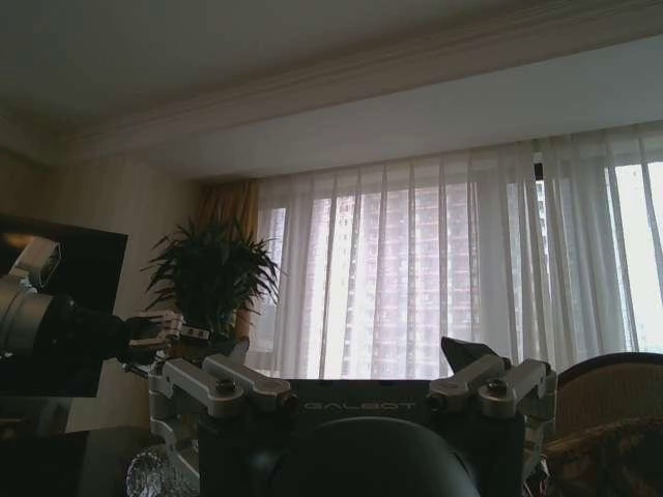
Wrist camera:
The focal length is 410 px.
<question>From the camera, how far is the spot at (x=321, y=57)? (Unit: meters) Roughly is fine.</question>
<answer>2.07</answer>
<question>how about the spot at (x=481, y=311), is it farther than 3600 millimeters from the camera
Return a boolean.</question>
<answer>False</answer>
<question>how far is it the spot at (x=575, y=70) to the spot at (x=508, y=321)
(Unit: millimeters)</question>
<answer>1274</answer>
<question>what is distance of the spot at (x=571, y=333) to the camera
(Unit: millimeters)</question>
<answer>2096</answer>
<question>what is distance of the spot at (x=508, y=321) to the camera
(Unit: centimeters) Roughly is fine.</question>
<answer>224</answer>
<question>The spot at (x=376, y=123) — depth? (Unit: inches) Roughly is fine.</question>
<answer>87</answer>
